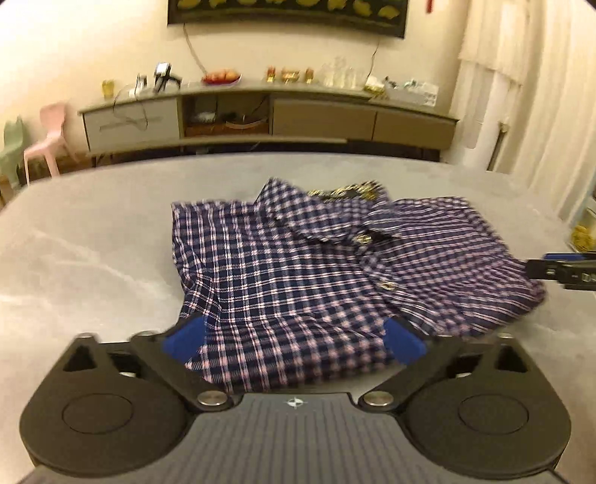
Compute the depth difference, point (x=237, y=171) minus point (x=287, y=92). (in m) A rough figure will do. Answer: -1.0 metres
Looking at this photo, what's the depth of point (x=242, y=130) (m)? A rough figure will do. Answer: 1.6 metres
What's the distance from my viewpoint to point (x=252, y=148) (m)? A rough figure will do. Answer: 1.7 metres
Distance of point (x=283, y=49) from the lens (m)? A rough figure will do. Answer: 1.5 metres
